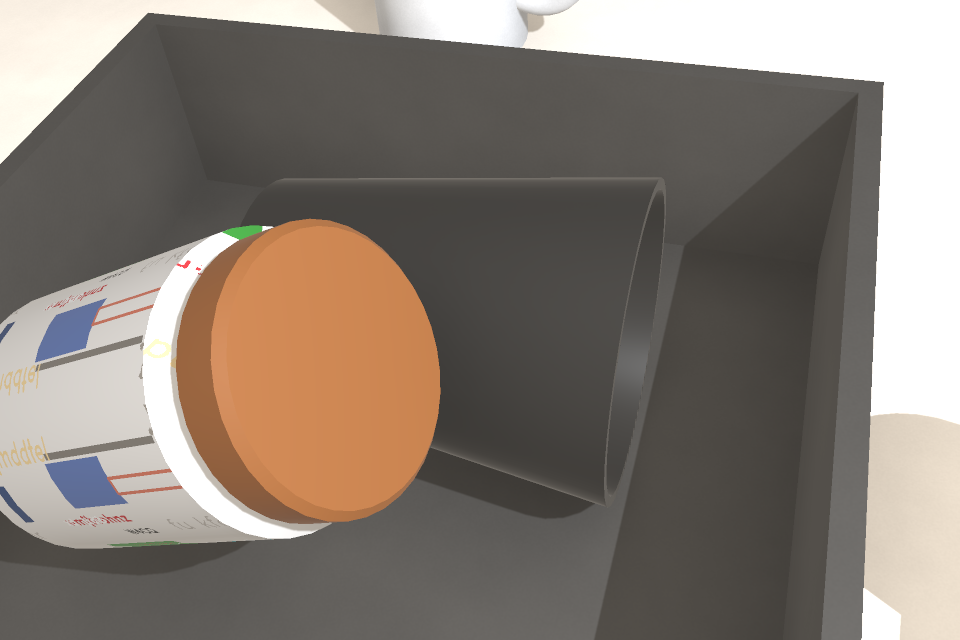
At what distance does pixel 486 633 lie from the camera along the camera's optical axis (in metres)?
0.273

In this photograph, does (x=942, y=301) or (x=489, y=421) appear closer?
(x=489, y=421)

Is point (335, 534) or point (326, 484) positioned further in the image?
point (335, 534)

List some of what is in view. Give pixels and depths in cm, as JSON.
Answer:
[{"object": "cup", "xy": [518, 307], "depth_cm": 24.6}]

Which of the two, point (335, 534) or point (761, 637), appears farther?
point (335, 534)

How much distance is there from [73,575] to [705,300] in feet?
0.726

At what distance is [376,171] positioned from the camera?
0.391 metres

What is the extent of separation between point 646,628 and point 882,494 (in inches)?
3.33

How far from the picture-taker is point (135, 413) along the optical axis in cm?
19.7

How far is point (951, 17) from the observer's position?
0.474 metres

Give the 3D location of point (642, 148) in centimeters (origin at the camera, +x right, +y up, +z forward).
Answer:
(5.6, 5.9, 34.8)

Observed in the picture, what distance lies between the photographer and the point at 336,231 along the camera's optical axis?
21.4cm

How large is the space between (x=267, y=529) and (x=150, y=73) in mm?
224

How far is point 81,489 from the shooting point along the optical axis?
0.219 meters

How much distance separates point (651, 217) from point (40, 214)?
195 mm

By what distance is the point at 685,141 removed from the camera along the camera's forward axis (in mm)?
341

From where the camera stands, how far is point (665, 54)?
46.9 cm

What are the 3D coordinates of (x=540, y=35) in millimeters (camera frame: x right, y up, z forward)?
(29, 137, 488)
